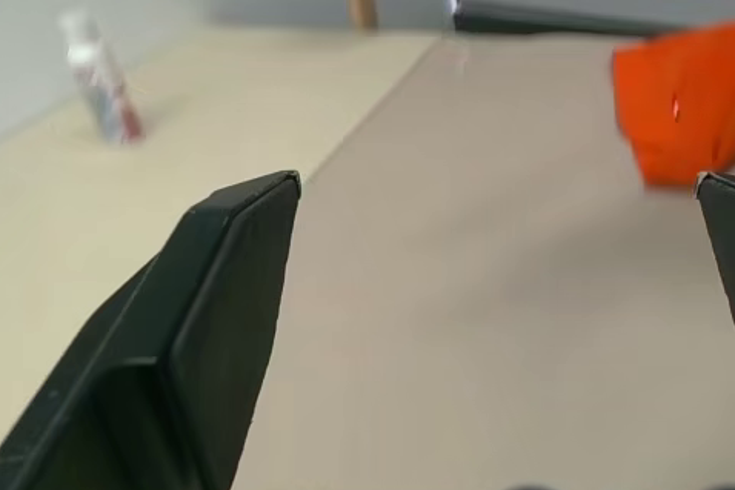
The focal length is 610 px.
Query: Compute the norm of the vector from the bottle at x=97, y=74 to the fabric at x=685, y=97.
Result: 0.548 m.
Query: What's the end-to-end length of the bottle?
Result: 0.135 m.
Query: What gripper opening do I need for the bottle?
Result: 0.043 m.
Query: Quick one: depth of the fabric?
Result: 0.534 m.
